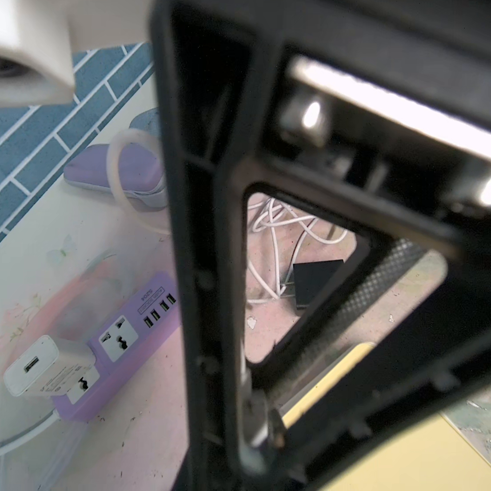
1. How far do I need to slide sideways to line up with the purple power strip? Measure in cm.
11.1cm to the left
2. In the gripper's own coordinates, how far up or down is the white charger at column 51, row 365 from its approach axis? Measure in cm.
10.8cm down
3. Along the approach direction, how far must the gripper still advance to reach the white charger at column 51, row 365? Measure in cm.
11.6cm
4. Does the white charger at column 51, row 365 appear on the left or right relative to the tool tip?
left
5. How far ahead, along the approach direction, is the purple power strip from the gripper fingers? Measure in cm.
16.7cm
